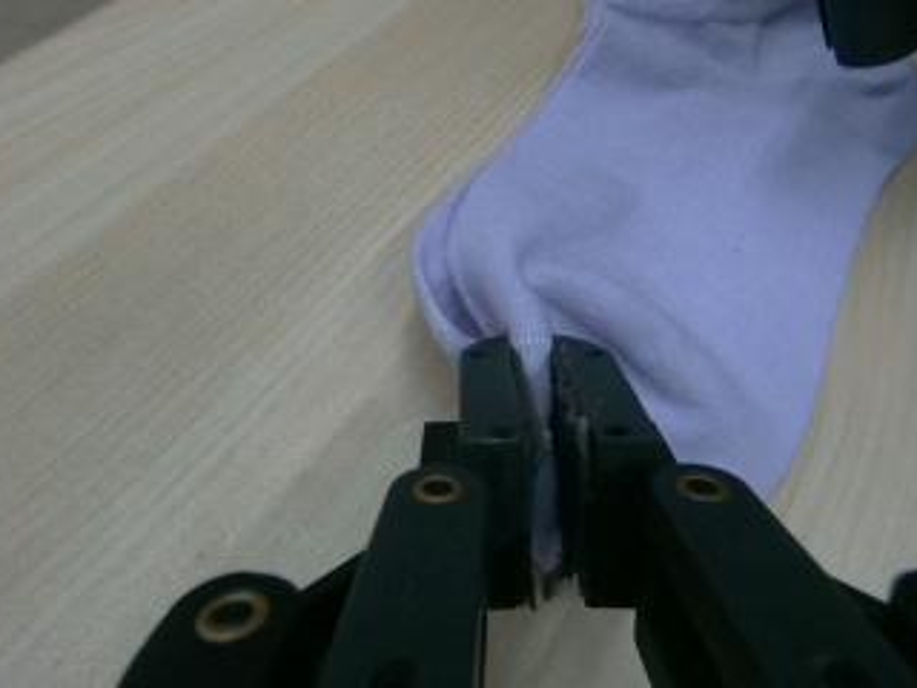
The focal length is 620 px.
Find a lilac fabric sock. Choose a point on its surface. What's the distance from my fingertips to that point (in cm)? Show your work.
Where the fingertips would meet: pixel (534, 385), depth ≈ 11.4 cm
Lilac fabric sock: pixel (649, 233), depth ≈ 13.1 cm
Forward = object depth − fingertip depth = 13.1 − 11.4 = 1.7 cm
Right of the fingertips ≈ 2.6 cm
Down from the fingertips ≈ -3.1 cm
Straight-line distance = √(forward² + right² + down²) = √(1.7² + 2.6² + (-3.1)²) = 4.4 cm
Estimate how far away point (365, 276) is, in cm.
13.0
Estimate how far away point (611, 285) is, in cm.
11.1
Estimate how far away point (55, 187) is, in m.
0.128
